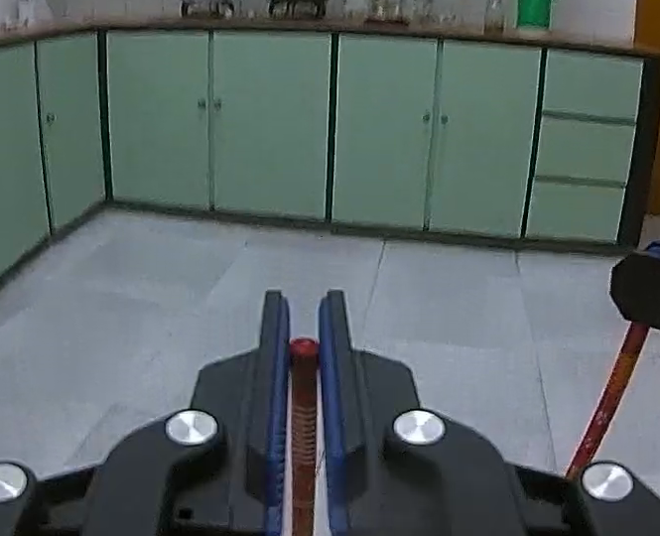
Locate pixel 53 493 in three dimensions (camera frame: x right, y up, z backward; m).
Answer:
(-0.038, -0.033, -0.075)

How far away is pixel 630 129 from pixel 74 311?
187.3cm

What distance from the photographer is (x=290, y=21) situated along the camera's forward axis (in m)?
2.021

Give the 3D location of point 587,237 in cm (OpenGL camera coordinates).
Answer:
(93.2, 8.4, -208.4)

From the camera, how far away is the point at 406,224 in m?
2.202

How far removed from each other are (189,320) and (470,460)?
164.0cm

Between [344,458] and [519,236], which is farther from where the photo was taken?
[519,236]

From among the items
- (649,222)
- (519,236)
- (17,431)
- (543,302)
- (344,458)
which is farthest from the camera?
(649,222)

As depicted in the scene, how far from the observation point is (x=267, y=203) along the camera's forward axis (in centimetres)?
227.8

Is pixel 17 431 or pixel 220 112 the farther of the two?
pixel 220 112

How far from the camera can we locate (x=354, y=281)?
1.919 m

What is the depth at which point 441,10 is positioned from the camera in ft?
7.653

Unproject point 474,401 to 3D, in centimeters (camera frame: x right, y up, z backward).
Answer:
(33.5, -31.7, -137.8)

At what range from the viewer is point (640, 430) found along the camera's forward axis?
4.090 ft

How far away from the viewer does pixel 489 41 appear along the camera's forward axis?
1.856 metres

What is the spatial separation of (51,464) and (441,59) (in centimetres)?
165.0

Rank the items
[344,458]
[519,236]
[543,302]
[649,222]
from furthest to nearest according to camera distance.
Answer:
[649,222], [519,236], [543,302], [344,458]

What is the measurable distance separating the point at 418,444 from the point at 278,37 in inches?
82.19

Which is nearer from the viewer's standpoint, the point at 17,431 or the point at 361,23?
the point at 17,431

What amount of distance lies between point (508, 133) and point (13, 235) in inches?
65.82

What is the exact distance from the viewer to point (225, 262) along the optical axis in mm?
2019

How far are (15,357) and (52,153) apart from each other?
83.5 centimetres

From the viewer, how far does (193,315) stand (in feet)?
5.535
